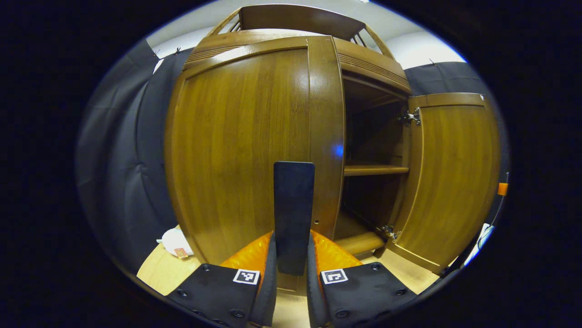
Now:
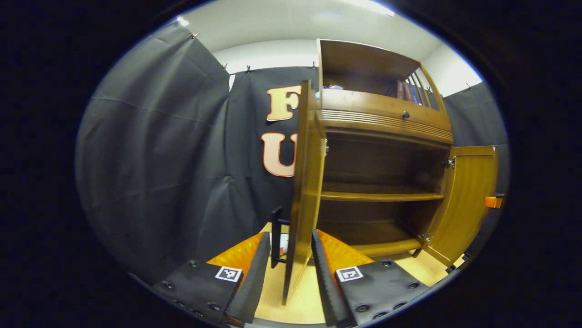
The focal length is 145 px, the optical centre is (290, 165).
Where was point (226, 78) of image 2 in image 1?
[153, 62]
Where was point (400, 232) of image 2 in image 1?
[352, 224]
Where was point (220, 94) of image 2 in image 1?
[140, 79]
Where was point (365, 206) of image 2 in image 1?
hidden
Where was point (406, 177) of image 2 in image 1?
[346, 149]
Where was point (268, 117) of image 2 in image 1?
hidden
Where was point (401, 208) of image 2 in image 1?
[345, 190]
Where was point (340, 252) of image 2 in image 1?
on the gripper
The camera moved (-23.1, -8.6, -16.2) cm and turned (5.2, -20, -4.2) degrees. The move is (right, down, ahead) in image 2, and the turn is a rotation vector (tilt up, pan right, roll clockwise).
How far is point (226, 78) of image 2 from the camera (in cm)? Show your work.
Same point in image 1: (153, 62)
Lens distortion: too large to triangulate
Depth by eye: about 95.6 cm
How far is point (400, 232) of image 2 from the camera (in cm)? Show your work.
Same point in image 1: (352, 224)
Lens distortion: too large to triangulate
Depth by eye: about 53.9 cm
